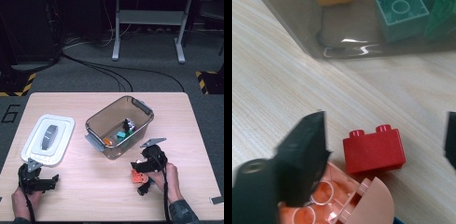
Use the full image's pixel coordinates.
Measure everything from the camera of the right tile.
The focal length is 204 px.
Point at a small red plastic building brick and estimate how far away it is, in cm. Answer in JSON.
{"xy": [373, 150], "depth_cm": 10.9}
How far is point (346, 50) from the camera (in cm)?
16.9
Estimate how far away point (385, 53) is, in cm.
16.7
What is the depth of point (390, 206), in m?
0.10
